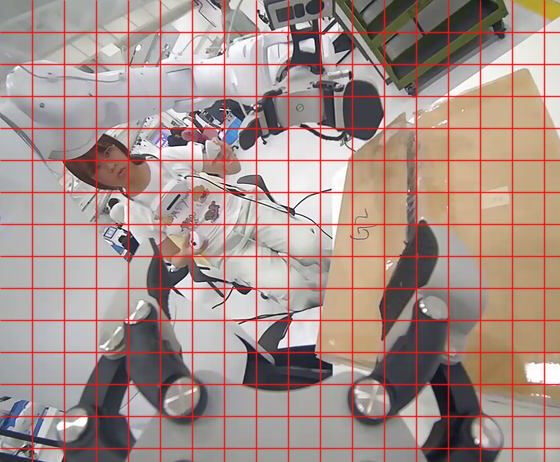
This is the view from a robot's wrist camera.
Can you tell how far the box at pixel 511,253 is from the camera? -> 0.170 meters
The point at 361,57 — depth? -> 2.290 meters
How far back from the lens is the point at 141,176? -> 0.894 meters
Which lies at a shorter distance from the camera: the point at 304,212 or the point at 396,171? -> the point at 396,171
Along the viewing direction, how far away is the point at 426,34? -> 1.380 meters
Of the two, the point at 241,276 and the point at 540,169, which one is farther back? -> the point at 241,276
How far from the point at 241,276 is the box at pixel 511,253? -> 0.915 meters
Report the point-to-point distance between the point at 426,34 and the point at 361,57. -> 1.035 meters
